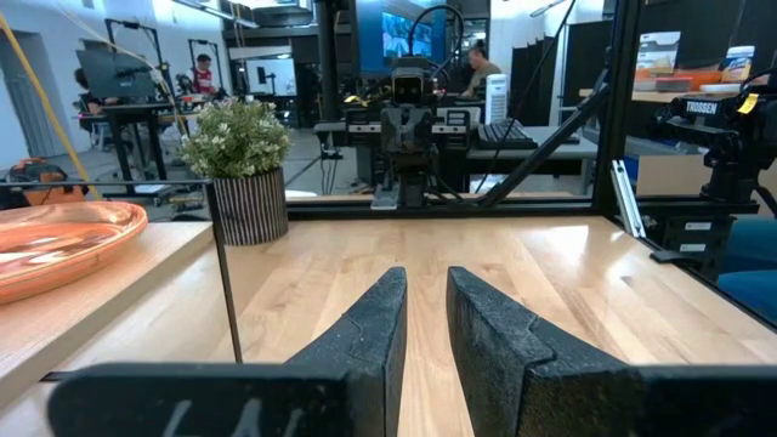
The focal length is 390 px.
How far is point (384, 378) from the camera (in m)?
0.058
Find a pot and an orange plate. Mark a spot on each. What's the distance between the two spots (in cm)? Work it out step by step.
Pot: pixel (249, 208), depth ~ 64.9 cm
Orange plate: pixel (55, 243), depth ~ 26.2 cm
Gap in the image plane ~ 3.8 cm
Depth gap = 64.9 - 26.2 = 38.7 cm
Straight-line distance = sqrt(gap in the image plane**2 + depth gap**2) = sqrt(3.8**2 + 38.7**2) = 38.9 cm
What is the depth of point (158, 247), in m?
0.274
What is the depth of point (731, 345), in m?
0.379
